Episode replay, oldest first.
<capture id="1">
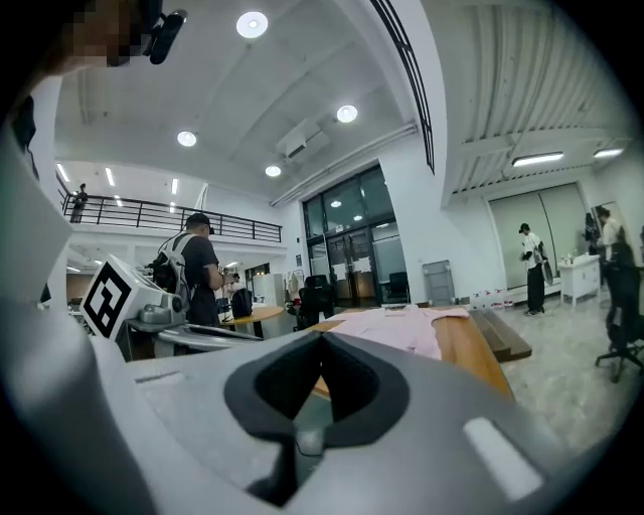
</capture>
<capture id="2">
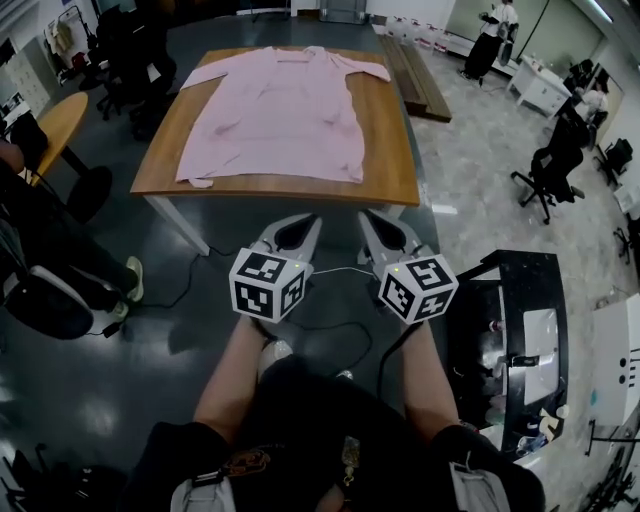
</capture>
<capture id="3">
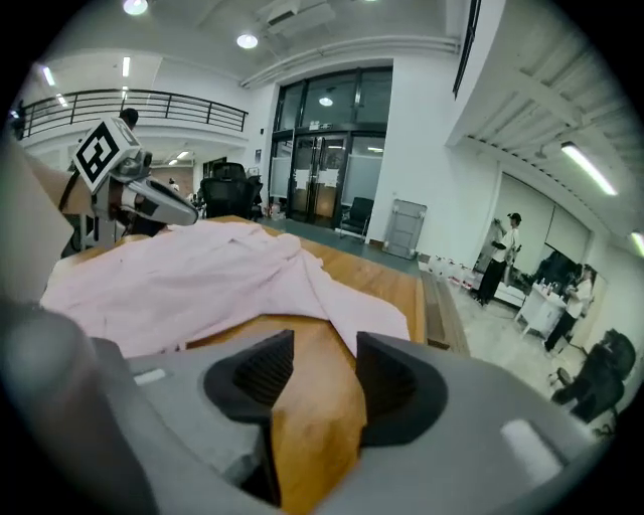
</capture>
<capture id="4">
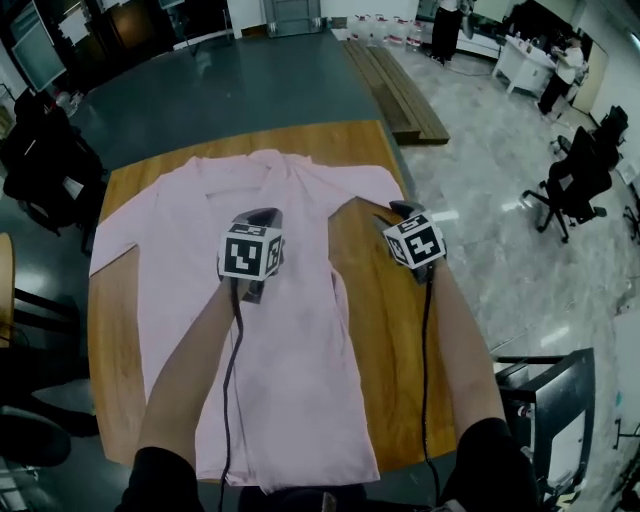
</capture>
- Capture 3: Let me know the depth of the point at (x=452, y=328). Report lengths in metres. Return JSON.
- {"value_m": 1.33}
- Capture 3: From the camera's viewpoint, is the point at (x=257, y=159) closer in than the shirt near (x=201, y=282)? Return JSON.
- {"value": false}
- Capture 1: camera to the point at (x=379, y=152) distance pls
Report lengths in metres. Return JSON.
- {"value_m": 4.01}
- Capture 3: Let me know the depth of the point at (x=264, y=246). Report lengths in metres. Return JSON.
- {"value_m": 0.45}
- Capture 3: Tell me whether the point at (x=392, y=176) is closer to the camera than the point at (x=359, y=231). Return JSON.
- {"value": true}
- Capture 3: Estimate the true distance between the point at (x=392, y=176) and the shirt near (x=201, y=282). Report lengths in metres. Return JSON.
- {"value_m": 3.38}
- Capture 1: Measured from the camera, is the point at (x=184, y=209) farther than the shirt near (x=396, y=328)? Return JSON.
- {"value": true}
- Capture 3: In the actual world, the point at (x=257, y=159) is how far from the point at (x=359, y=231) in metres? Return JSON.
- {"value_m": 3.90}
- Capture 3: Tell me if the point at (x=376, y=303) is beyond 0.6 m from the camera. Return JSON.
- {"value": false}
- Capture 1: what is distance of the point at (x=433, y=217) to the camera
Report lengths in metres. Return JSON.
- {"value_m": 3.23}
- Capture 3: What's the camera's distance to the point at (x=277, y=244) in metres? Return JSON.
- {"value_m": 0.39}
